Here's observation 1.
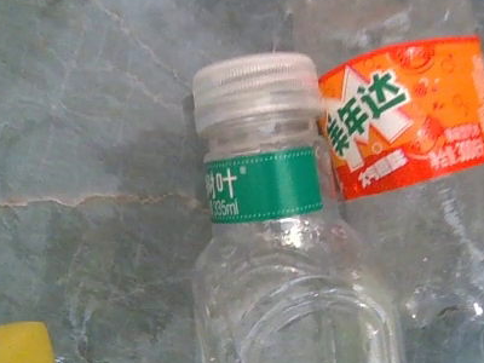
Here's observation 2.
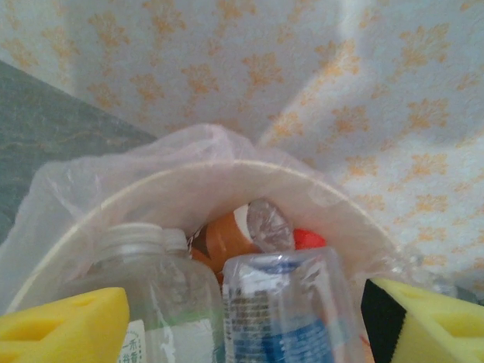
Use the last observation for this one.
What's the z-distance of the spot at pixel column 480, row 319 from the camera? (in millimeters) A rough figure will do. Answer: 66
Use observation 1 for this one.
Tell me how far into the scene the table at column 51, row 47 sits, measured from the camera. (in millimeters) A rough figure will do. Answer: 166
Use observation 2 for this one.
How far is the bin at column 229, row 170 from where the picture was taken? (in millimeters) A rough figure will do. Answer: 202
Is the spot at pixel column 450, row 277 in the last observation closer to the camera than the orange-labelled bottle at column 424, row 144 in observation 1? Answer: No.
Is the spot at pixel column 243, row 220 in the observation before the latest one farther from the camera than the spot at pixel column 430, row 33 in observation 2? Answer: No.
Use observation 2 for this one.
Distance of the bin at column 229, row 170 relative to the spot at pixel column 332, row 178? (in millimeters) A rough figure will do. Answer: 366
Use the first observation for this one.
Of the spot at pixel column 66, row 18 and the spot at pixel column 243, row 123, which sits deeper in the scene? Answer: spot at pixel column 66, row 18
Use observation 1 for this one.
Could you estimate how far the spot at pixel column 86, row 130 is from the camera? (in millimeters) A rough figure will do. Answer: 169
